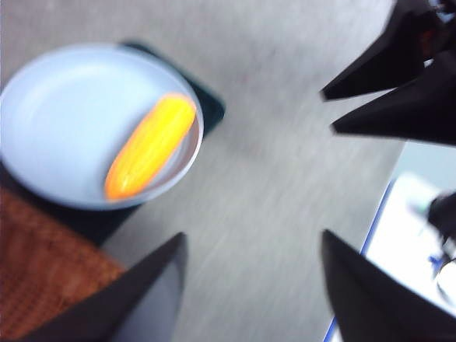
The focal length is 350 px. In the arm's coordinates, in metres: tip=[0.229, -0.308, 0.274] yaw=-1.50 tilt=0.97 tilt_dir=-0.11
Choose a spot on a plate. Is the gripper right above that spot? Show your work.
Plate: at (73, 105)
Where the gripper would land: (186, 336)
Offset right in the image ≈ -0.154 m
Offset up in the image ≈ 0.229 m
Image right, in the arm's axes = (cos(yaw), sin(yaw)) = (cos(-1.50), sin(-1.50)) = (0.071, -0.997)
Image up, in the arm's axes = (-sin(yaw), cos(yaw)) = (0.997, 0.071)
Move = offset right * image right + offset up * image up = -0.154 * (0.071, -0.997) + 0.229 * (0.997, 0.071) = (0.217, 0.170) m
New position = tip + move = (0.229, -0.308) + (0.217, 0.170) = (0.446, -0.138) m
Length of the move = sqrt(0.217^2 + 0.170^2) = 0.276 m
Lined up (within 0.02 m)? 0.276 >= 0.02, so no
